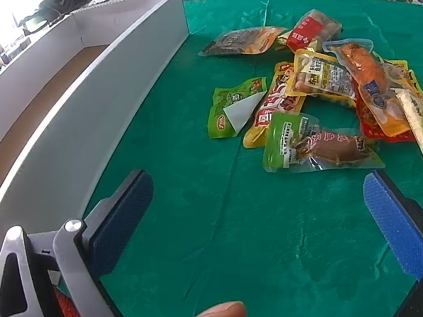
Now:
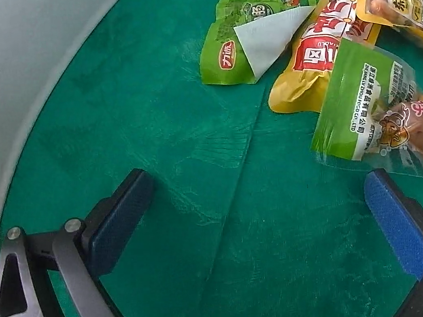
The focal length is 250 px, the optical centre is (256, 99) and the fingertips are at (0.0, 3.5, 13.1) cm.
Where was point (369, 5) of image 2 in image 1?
[294, 85]
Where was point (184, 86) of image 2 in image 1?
[199, 141]
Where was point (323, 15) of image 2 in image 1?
[270, 96]
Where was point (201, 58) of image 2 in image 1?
[207, 126]
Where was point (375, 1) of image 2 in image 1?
[297, 83]
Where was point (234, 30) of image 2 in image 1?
[223, 109]
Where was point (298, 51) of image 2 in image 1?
[256, 117]
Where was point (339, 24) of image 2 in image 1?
[277, 99]
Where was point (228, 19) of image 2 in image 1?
[220, 103]
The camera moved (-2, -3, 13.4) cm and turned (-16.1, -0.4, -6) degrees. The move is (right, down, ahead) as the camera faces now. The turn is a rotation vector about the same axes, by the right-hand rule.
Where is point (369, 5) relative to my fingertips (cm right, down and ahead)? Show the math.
Match in image 1: (294, 85)
Lens distortion: too large to triangulate
Depth ≈ 13.9 cm
Right of the camera ≈ 7.2 cm
Down from the camera ≈ -6.0 cm
Offset = (right, down, depth) - fingertips = (7.2, -6.0, 13.9) - (0.0, 3.5, 13.1) = (7.2, -9.5, 0.8) cm
Would the fingertips close on that exact spot? no
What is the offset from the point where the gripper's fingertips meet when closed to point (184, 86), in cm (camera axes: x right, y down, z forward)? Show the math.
Match in image 1: (199, 141)
Lens distortion: too large to triangulate
Depth ≈ 14.2 cm
Right of the camera = (x - centre x) · depth / focal length = (184 - 256) · 14.2 / 250 = -4.1 cm
Down from the camera = (y - centre y) · depth / focal length = (86 - 99) · 14.2 / 250 = -0.7 cm
Offset = (right, down, depth) - fingertips = (-4.1, -0.7, 14.2) - (0.0, 3.5, 13.1) = (-4.1, -4.2, 1.1) cm
Would the fingertips close on that exact spot? no
